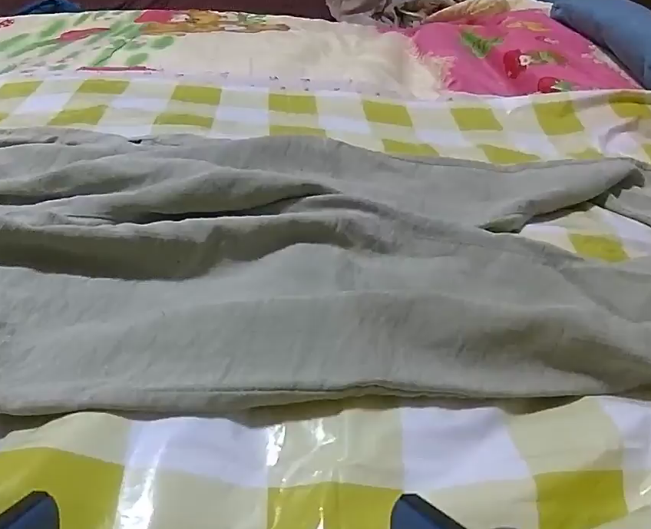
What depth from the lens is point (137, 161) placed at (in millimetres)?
347

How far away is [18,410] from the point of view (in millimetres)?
193

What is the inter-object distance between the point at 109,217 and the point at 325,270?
4.99 inches

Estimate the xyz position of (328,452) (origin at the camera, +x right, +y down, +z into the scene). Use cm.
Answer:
(0.2, 7.0, 20.8)

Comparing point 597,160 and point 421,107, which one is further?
point 421,107

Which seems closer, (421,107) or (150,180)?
(150,180)

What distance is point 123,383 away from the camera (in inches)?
8.29

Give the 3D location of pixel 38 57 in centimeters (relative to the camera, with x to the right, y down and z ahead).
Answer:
(-40.7, -32.8, 74.2)

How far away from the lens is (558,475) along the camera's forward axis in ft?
0.702

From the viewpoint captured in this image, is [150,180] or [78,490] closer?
[78,490]

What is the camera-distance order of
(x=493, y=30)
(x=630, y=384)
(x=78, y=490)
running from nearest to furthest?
(x=78, y=490) → (x=630, y=384) → (x=493, y=30)

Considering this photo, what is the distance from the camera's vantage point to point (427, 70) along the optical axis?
0.809 m

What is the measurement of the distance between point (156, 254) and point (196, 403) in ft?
0.356

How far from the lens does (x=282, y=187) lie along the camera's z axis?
0.343 m

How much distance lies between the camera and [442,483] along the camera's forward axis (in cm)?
21.2

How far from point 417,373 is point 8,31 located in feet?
3.676

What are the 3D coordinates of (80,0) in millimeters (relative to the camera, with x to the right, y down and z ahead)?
(-881, -1068, 1907)

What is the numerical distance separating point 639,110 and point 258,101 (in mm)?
469

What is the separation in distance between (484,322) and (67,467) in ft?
0.621

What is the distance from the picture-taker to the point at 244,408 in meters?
0.216

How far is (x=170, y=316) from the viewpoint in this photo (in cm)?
23.3

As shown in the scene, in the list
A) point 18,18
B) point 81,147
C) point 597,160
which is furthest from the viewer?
point 18,18

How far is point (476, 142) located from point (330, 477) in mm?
478
